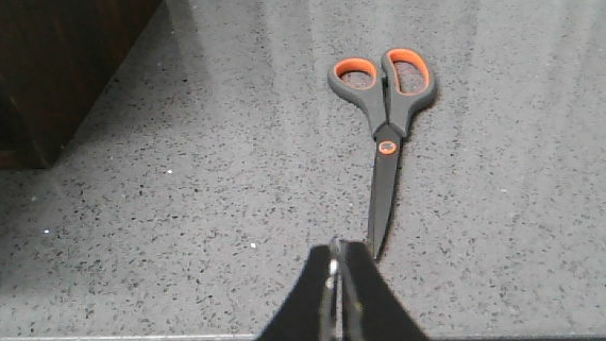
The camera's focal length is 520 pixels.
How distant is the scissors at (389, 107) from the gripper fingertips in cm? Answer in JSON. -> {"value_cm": 24.5}
